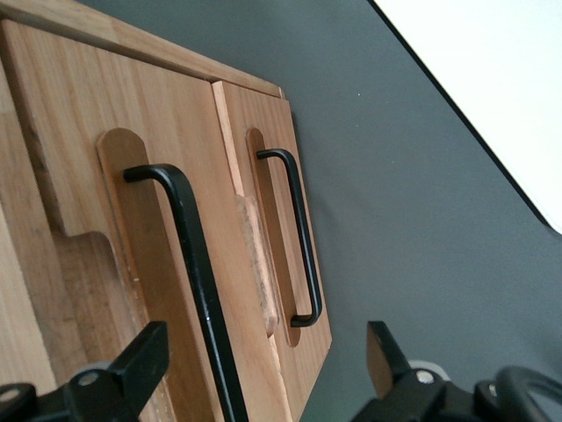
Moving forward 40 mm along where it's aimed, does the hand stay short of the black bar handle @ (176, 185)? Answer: no
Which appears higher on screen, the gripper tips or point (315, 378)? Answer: the gripper tips
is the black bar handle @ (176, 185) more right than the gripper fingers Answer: no
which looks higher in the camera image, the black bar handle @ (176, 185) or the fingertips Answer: the black bar handle @ (176, 185)
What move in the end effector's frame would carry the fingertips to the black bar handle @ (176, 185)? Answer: 43 mm left; 64 mm up; 18 mm forward
